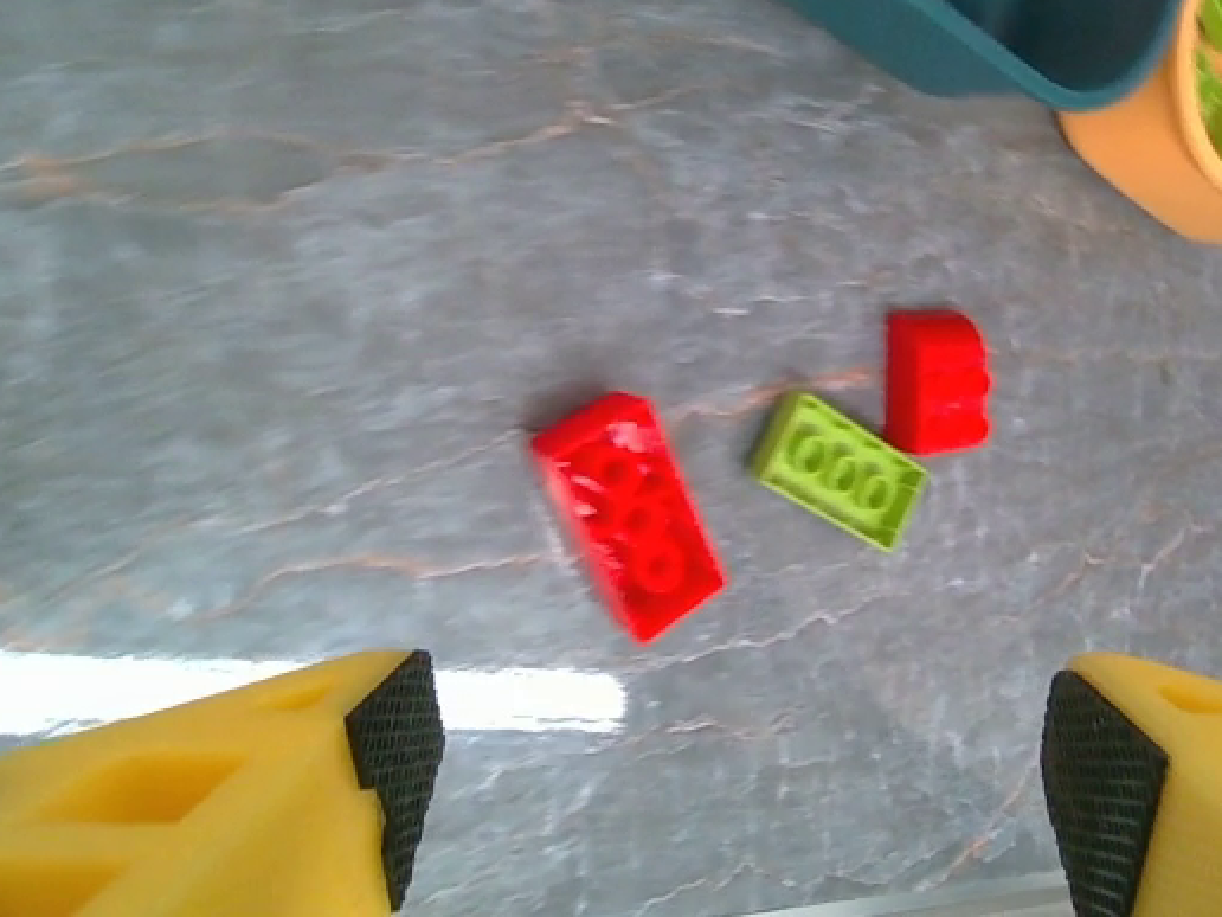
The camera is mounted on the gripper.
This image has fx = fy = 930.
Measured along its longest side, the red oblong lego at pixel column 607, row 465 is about 6.7 centimeters.
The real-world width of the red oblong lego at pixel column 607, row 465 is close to 3.3 centimeters.
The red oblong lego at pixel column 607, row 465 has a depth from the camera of 25.2 centimeters.
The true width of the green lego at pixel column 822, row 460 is 3.2 centimeters.
